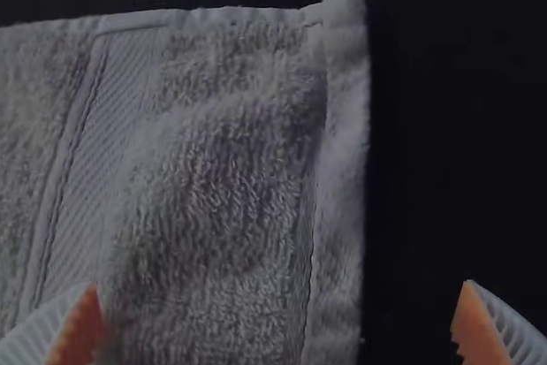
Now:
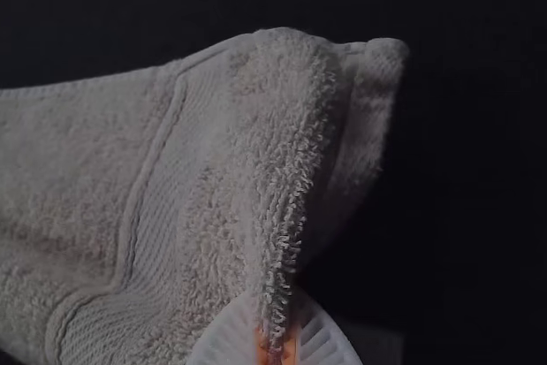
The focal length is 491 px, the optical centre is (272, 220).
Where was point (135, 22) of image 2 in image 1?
out of view
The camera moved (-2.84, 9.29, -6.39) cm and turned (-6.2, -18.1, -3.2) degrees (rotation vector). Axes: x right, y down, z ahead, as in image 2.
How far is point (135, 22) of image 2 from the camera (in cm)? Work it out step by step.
In image 1: out of view, so can't triangulate
Depth ≈ 23.8 cm
